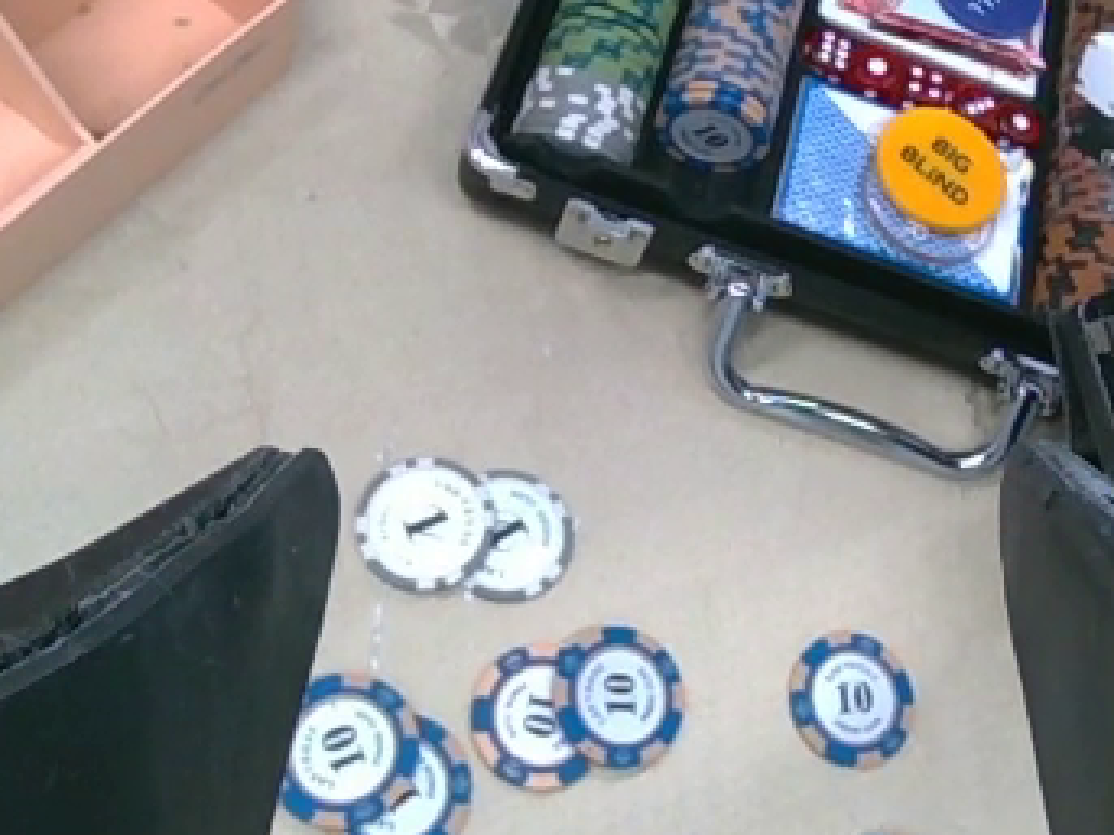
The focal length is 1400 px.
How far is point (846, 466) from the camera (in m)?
0.464
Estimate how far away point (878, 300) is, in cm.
45.8
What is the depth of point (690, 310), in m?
0.474
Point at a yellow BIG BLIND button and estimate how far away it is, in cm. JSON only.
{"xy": [940, 164], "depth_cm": 48.8}
